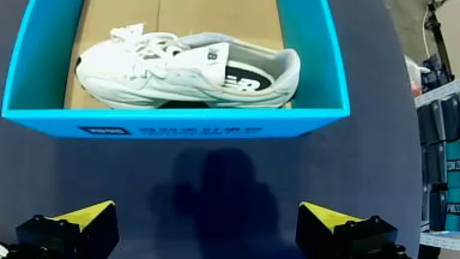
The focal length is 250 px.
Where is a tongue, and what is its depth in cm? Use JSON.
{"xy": [209, 59], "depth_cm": 26.5}
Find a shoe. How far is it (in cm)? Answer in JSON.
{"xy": [134, 71], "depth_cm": 28.0}
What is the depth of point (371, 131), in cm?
38.5
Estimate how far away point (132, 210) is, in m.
0.327
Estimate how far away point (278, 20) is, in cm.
41.0
